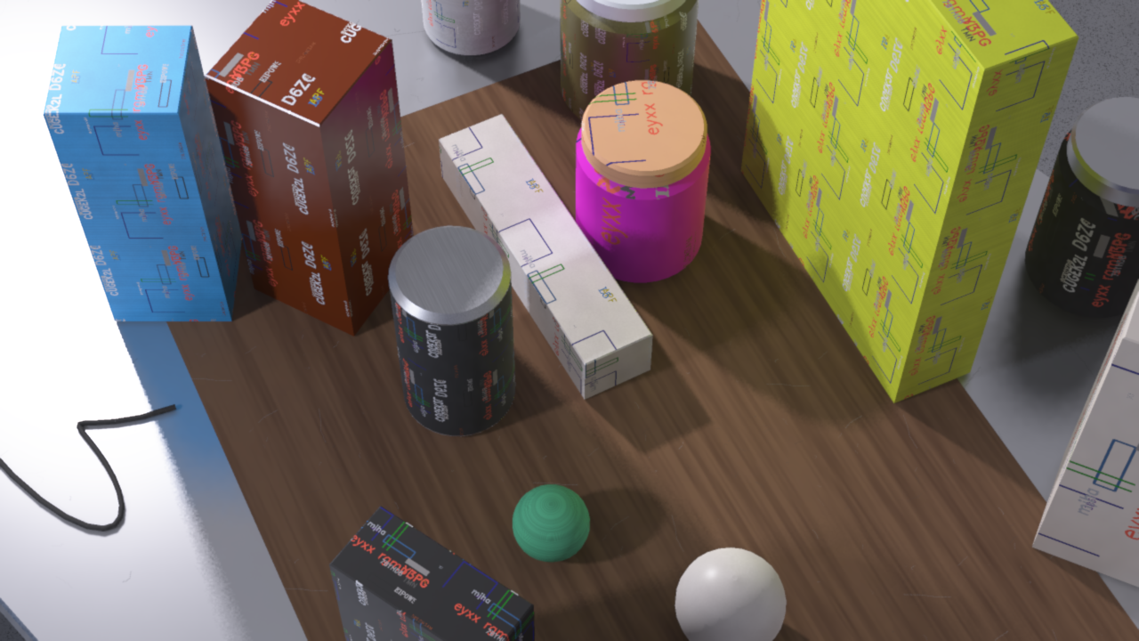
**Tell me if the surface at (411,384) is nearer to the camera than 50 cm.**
No.

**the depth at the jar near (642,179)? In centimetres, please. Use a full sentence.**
The z-distance from the camera to the jar near (642,179) is 106.5 cm.

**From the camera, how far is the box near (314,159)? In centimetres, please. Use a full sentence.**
The camera sees the box near (314,159) at a depth of 99.5 cm.

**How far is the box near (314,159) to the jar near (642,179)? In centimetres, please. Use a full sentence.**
The distance separating the box near (314,159) and the jar near (642,179) is roughly 19.1 cm.

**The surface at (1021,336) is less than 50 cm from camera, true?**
No.

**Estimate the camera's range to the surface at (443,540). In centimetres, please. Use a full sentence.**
From the look of it, the surface at (443,540) is 104.7 cm from the camera.

